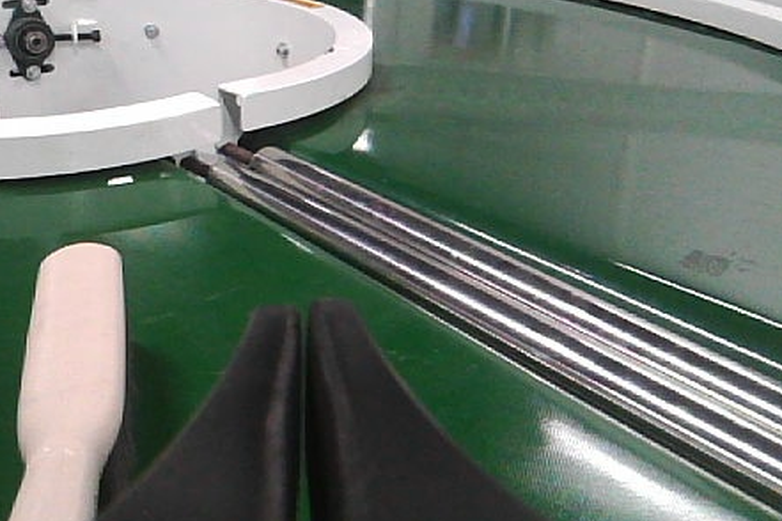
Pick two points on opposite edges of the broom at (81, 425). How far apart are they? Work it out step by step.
Actual span ≈ 3.5 cm
Endpoints: (19, 415), (117, 431)
Span in the image = √((117 - 19)² + (431 - 415)²) = 99 px
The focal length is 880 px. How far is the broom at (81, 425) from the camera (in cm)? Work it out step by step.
Depth = focal length × actual span / span in the image = 880 × 3.5 / 99 = 31.1 cm
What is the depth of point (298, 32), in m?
1.04
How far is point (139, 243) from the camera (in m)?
0.55
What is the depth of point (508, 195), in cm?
63.4
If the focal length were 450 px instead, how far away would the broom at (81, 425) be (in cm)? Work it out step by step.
Depth = focal length × actual span / span in the image = 450 × 3.5 / 99 = 15.9 cm
